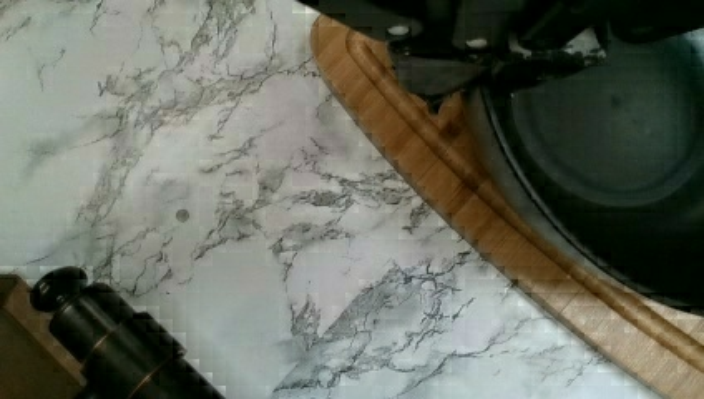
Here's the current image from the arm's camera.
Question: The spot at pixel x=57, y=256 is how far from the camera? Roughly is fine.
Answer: Roughly 0.25 m.

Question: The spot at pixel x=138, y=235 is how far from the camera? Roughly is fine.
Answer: Roughly 0.25 m.

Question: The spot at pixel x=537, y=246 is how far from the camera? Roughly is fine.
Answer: Roughly 0.22 m.

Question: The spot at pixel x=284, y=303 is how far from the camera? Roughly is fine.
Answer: Roughly 0.24 m.

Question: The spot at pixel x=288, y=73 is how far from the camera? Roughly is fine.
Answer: Roughly 0.26 m.

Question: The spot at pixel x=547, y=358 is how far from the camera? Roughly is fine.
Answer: Roughly 0.23 m.

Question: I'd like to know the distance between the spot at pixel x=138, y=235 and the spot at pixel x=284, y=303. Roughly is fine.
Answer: Roughly 0.08 m.

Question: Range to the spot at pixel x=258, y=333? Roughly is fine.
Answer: Roughly 0.24 m.

